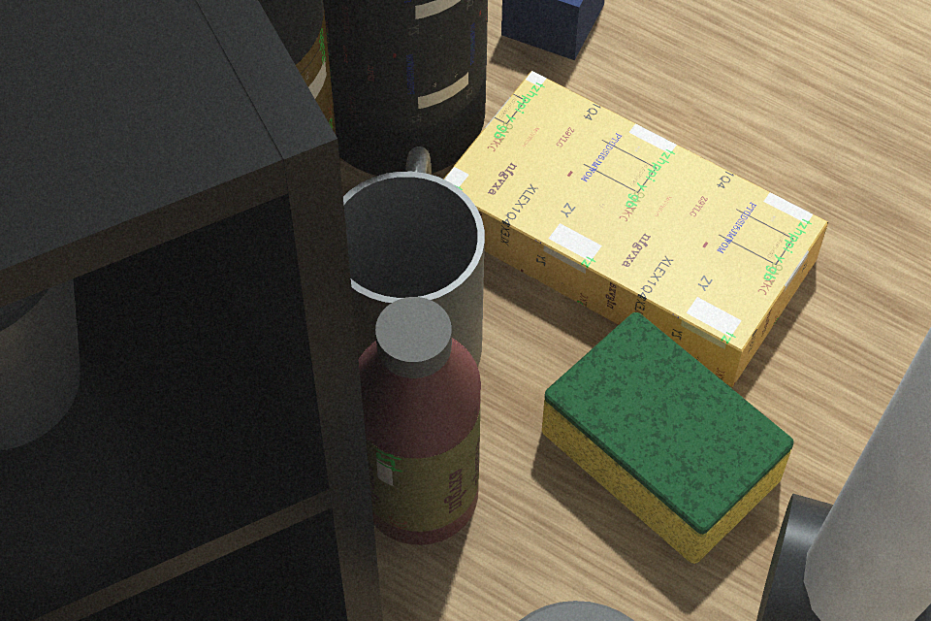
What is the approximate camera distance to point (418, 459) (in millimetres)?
748

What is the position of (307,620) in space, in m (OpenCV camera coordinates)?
(-0.069, 0.135, 0.788)

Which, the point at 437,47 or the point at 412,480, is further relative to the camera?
the point at 437,47

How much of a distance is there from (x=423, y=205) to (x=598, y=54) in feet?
0.63

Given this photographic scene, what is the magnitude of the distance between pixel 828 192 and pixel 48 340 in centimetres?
48.0

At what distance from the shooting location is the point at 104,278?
25.82 inches

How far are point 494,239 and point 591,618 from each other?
24.6 cm

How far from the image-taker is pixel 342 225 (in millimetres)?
487

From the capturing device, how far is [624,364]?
0.83 m

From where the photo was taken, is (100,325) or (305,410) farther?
(100,325)

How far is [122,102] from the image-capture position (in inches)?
18.13

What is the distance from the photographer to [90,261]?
1.470 feet

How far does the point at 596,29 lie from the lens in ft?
3.22

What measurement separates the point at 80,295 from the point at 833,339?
392 millimetres

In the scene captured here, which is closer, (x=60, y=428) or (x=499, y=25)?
(x=60, y=428)

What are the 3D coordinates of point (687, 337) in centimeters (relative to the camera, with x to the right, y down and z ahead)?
(10.5, 1.3, 85.4)

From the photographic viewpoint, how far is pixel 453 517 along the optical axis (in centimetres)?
80.9
